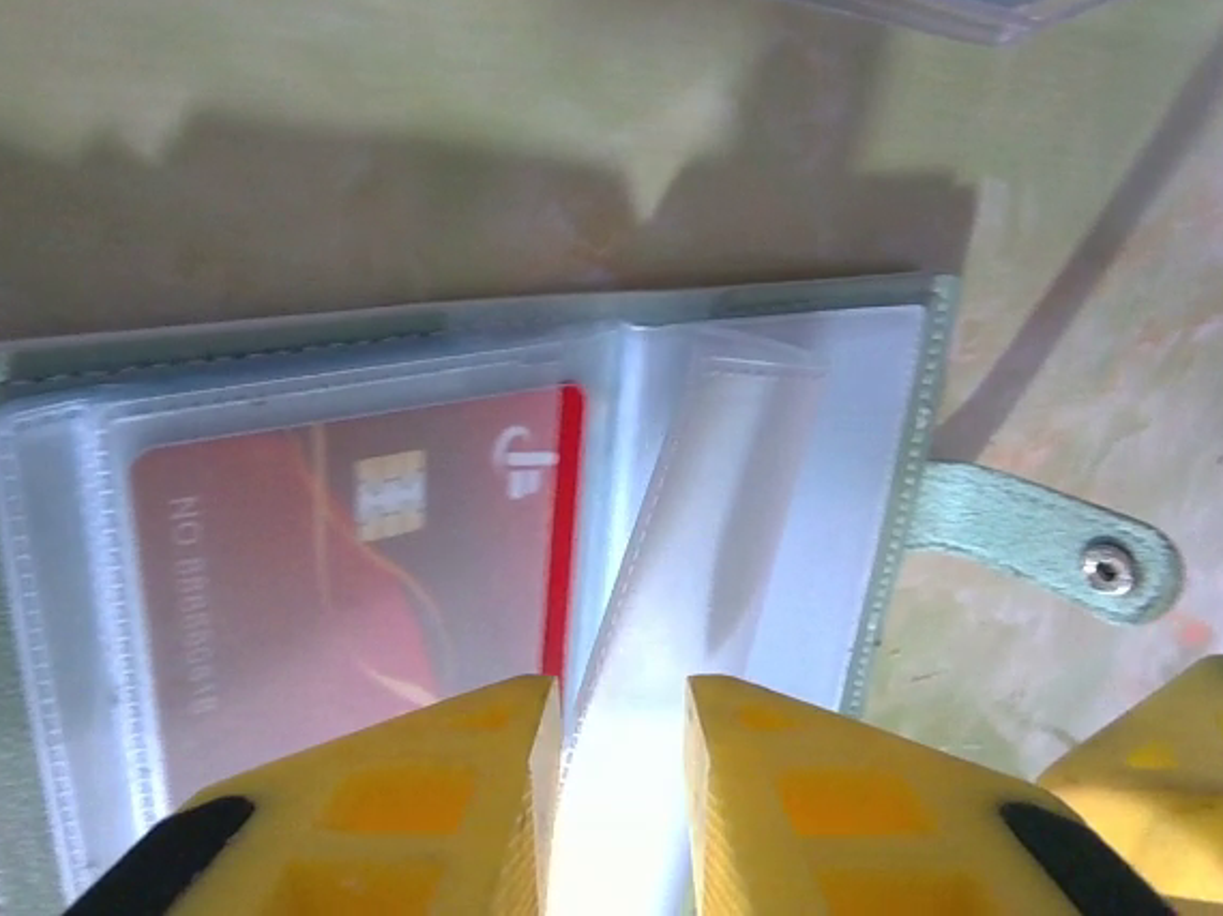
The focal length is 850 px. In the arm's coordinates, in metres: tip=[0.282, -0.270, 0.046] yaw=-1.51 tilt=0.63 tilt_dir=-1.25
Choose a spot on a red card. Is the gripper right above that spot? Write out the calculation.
Red card: at (346, 573)
Going straight down, the gripper lands at: (512, 562)
Error right in the image: about -0.023 m
Error up in the image: about 0.006 m
Image right, in the arm's axes = (cos(yaw), sin(yaw)) = (cos(-1.51), sin(-1.51)) = (0.061, -0.998)
Image up, in the arm's axes = (-sin(yaw), cos(yaw)) = (0.998, 0.061)
Move = error right * image right + error up * image up = -0.023 * (0.061, -0.998) + 0.006 * (0.998, 0.061) = (0.005, 0.023) m
New position = tip + move = (0.282, -0.270) + (0.005, 0.023) = (0.287, -0.247) m
Distance to move = sqrt(0.005^2 + 0.023^2) = 0.024 m
Lined up (within 0.02 m)? 0.024 >= 0.02, so no
